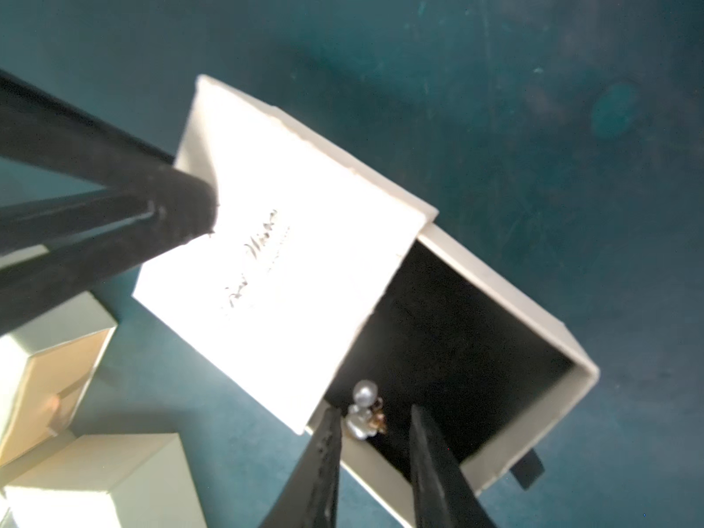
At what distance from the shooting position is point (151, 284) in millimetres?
111

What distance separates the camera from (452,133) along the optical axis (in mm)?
104

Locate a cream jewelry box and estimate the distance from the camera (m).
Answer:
(285, 255), 0.092 m

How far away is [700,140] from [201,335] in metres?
0.170

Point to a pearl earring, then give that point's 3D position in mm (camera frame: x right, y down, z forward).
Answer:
[362,408], at (4, 49, 109)

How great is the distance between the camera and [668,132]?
0.086 meters

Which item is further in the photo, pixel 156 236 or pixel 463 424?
pixel 463 424

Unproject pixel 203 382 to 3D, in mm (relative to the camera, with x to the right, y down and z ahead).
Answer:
(-78, 58, 159)

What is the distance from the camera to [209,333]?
107mm

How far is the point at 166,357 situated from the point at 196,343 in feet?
0.242

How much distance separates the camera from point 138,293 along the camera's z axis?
0.374ft

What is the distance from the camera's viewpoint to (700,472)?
98 mm

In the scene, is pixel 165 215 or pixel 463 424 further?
pixel 463 424

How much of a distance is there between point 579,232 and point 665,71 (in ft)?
0.158

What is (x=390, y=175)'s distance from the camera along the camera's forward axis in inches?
4.43

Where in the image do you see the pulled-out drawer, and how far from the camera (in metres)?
[578,365], 0.075 metres

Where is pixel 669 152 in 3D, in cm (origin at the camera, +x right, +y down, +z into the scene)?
(9.8, -3.2, 8.7)

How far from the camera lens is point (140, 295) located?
11.4 centimetres

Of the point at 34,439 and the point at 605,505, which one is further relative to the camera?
the point at 34,439

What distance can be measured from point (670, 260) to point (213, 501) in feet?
0.770
